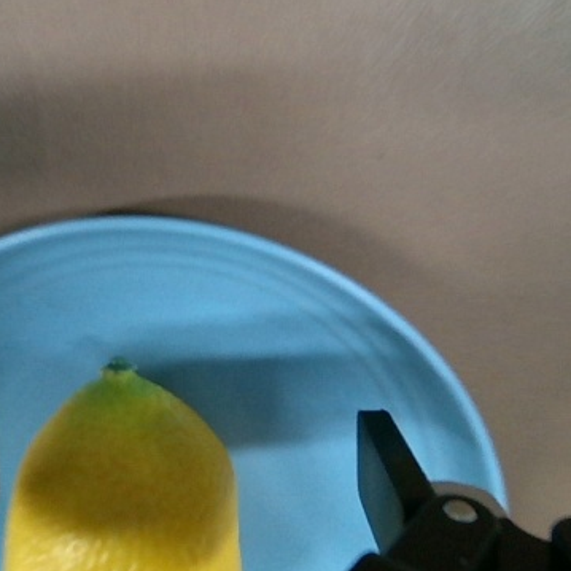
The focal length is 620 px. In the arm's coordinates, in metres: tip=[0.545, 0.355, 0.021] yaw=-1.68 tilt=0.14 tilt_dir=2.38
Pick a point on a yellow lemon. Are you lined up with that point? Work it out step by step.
Yellow lemon: pixel (128, 479)
Going straight down, the gripper lands at: (177, 420)
Offset right in the image ≈ -0.007 m
Offset up in the image ≈ 0.002 m
Image right, in the arm's axes = (cos(yaw), sin(yaw)) = (cos(-1.68), sin(-1.68)) = (-0.109, -0.994)
Image up, in the arm's axes = (-sin(yaw), cos(yaw)) = (0.994, -0.109)
Move = offset right × image right + offset up × image up = -0.007 × (-0.109, -0.994) + 0.002 × (0.994, -0.109) = (0.003, 0.007) m
New position = tip + move = (0.545, 0.355) + (0.003, 0.007) = (0.548, 0.362) m
Length of the move = √(0.003² + 0.007²) = 0.008 m
Lined up (within 0.02 m)? 0.008 < 0.02, so yes
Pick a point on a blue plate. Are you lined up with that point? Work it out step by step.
Blue plate: pixel (342, 337)
Going straight down, the gripper lands at: (177, 420)
Offset right in the image ≈ 0.044 m
Offset up in the image ≈ 0.020 m
Image right, in the arm's axes = (cos(yaw), sin(yaw)) = (cos(-1.68), sin(-1.68)) = (-0.109, -0.994)
Image up, in the arm's axes = (-sin(yaw), cos(yaw)) = (0.994, -0.109)
Move = offset right × image right + offset up × image up = 0.044 × (-0.109, -0.994) + 0.020 × (0.994, -0.109) = (0.015, -0.046) m
New position = tip + move = (0.545, 0.355) + (0.015, -0.046) = (0.560, 0.309) m
Length of the move = √(0.015² + (-0.046)²) = 0.048 m
Lined up (within 0.02 m)? 0.048 ≥ 0.02, so no
